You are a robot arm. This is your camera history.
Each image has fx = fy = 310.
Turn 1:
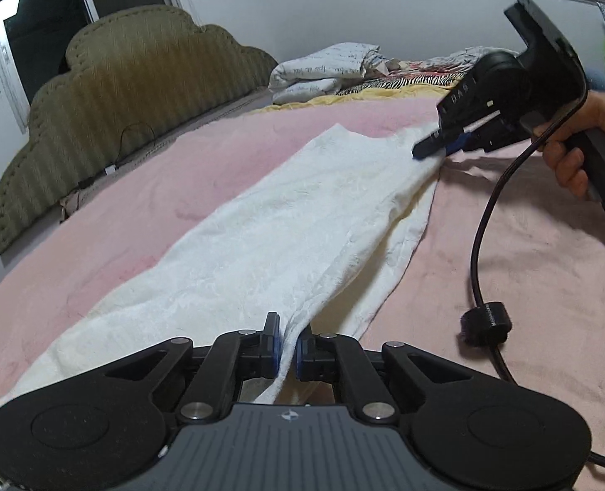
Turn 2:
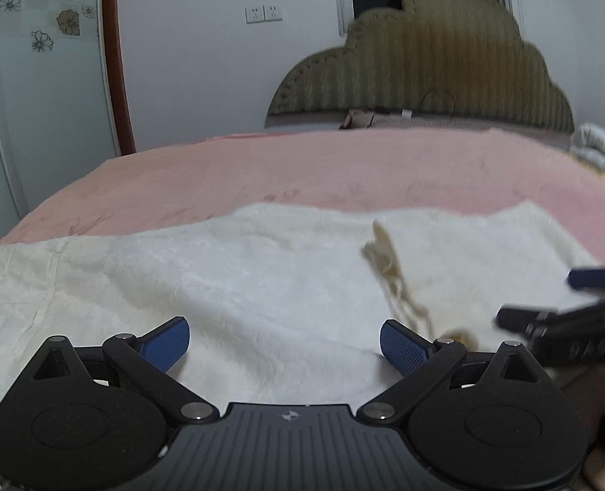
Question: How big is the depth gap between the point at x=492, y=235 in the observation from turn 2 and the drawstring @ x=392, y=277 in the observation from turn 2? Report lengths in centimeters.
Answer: 3.3

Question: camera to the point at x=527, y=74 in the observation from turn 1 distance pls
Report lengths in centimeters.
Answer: 15.9

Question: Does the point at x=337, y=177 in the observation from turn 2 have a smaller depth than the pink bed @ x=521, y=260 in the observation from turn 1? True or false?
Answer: False

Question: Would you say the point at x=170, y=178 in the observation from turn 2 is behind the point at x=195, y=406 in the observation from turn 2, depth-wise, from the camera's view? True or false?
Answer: True

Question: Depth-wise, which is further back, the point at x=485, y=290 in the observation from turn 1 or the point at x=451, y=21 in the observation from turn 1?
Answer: point at x=451, y=21 in the observation from turn 1

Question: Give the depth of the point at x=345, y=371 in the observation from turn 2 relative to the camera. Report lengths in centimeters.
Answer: 13.4

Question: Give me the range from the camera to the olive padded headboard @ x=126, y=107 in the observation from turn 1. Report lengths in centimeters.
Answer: 122.5

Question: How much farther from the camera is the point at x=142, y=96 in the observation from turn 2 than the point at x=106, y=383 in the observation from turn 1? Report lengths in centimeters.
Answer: 117.9

